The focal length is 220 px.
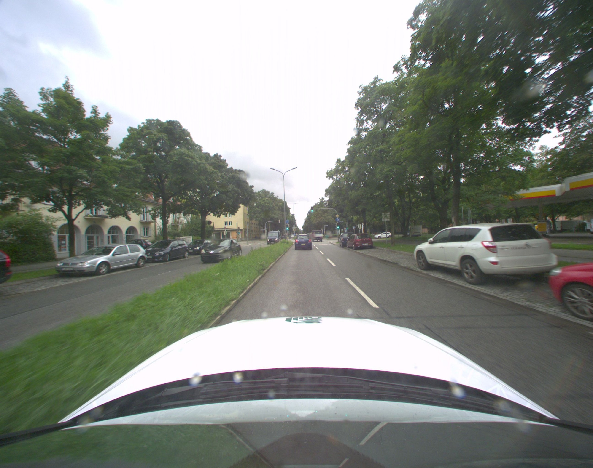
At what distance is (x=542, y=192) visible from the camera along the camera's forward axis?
850 inches

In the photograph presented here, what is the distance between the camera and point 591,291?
3614 mm

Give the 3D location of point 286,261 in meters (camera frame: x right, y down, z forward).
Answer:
(-0.78, 1.59, 12.31)

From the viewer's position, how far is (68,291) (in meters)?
7.46

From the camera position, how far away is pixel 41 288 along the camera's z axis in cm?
818

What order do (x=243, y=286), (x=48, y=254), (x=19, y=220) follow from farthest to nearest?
1. (x=48, y=254)
2. (x=19, y=220)
3. (x=243, y=286)

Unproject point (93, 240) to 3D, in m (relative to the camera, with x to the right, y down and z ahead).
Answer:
(-24.17, 0.91, 25.88)

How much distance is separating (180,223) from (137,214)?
2916 centimetres

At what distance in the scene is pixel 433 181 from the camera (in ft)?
71.4

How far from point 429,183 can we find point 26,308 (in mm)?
27757

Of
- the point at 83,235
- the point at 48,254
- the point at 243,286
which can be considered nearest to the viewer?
the point at 243,286

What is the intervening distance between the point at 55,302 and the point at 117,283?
2410 millimetres

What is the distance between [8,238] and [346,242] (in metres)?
25.8

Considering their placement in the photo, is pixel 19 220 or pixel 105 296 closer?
pixel 105 296

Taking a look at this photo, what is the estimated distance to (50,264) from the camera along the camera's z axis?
1482 centimetres

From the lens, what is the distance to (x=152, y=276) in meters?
9.60

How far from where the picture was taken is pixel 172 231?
35.4m

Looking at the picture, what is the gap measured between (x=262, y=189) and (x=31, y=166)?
68.0 meters

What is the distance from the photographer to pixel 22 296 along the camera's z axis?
6901mm

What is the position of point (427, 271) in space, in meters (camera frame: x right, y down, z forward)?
(4.78, 1.46, 8.39)

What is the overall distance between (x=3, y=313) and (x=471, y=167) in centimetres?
1633

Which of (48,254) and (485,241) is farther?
(48,254)

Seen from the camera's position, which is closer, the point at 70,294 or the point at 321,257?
the point at 70,294
